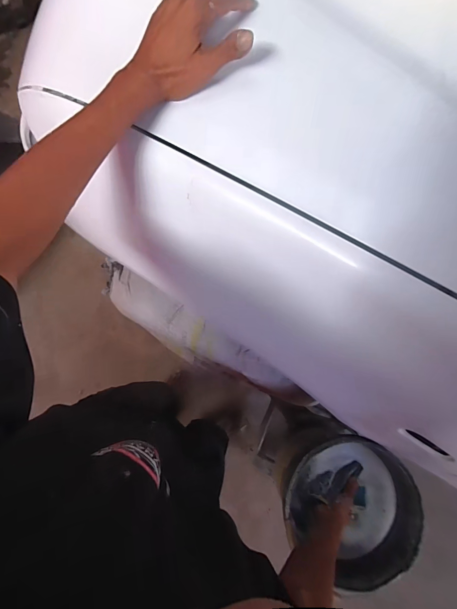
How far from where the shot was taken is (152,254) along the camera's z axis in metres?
0.520

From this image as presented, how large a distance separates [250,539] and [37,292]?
55.04 inches

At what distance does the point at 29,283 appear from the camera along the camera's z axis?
4.790 ft

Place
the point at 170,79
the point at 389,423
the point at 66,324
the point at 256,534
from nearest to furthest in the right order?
1. the point at 170,79
2. the point at 389,423
3. the point at 256,534
4. the point at 66,324

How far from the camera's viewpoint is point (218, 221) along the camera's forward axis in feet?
1.388

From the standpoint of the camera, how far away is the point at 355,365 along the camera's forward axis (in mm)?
442

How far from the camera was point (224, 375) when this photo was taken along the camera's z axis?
1.483m

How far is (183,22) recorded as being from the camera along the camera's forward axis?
353 mm

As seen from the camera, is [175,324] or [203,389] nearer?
[175,324]

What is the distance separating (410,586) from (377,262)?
1547 mm

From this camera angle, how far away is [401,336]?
379 millimetres

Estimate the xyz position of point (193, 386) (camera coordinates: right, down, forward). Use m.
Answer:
(-0.158, 0.376, 1.496)

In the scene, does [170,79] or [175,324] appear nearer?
[170,79]

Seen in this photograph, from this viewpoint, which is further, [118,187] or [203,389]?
[203,389]

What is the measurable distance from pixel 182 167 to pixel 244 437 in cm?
132.9

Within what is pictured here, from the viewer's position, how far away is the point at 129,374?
158.1 cm

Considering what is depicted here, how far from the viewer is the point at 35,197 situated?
1.154ft

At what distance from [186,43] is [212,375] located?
1276 millimetres

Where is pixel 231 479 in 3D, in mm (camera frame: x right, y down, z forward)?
(14, 748, 1398)

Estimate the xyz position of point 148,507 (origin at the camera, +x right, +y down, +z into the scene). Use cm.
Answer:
(-12.8, 32.4, 52.2)

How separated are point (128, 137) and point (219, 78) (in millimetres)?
131

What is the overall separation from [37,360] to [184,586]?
130.6 centimetres

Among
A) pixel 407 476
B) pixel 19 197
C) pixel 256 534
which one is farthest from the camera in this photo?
pixel 256 534
